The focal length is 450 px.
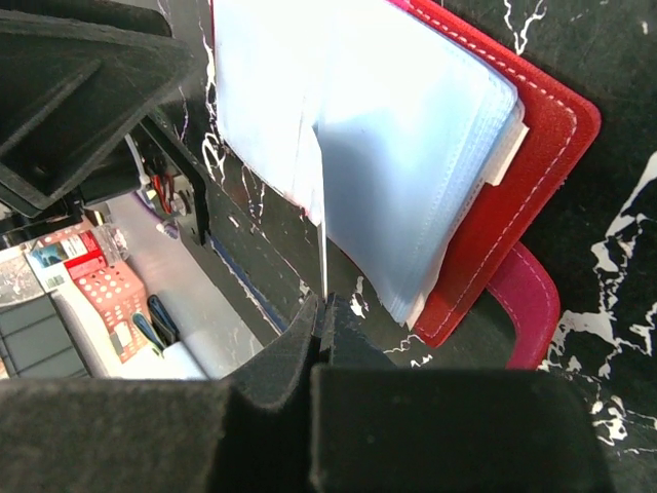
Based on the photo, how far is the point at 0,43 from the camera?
0.492 ft

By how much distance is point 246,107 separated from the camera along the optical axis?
0.197 metres

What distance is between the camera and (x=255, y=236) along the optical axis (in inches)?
11.10

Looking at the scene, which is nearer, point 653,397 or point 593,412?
point 593,412

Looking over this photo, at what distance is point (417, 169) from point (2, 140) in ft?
0.462

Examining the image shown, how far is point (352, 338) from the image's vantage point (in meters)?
0.101

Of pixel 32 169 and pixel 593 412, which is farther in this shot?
pixel 32 169

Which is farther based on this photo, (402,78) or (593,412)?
(402,78)

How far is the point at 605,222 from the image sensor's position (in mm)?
101

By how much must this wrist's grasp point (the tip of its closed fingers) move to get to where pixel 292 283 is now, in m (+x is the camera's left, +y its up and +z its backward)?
(0.021, -0.003, -0.118)

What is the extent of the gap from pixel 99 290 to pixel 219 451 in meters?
0.749

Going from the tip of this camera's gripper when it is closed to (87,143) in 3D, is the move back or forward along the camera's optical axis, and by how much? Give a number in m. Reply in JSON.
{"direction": "forward", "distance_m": 0.030}

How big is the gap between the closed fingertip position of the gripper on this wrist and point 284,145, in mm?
72

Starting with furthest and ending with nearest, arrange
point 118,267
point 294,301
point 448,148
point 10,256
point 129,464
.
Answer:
point 118,267
point 10,256
point 294,301
point 448,148
point 129,464

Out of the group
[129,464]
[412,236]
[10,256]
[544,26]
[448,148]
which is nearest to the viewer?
[129,464]

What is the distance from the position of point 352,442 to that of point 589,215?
9.7cm

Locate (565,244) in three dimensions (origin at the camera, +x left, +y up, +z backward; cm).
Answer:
(-6.1, 0.0, -11.1)

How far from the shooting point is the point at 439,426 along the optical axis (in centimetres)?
3.0

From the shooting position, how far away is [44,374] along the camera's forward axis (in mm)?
2169

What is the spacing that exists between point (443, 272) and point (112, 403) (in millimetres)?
122

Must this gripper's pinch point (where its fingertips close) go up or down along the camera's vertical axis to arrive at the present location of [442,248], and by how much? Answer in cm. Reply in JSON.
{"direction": "up", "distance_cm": 1.9}

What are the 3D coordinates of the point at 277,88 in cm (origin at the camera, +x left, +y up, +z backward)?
(2.0, 6.1, -17.5)

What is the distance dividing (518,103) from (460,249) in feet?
0.153

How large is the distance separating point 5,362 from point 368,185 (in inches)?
104.25

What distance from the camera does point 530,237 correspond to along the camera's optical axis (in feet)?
0.389

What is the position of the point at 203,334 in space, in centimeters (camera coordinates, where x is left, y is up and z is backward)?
(14.7, -10.4, -53.4)

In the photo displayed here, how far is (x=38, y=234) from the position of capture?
329mm
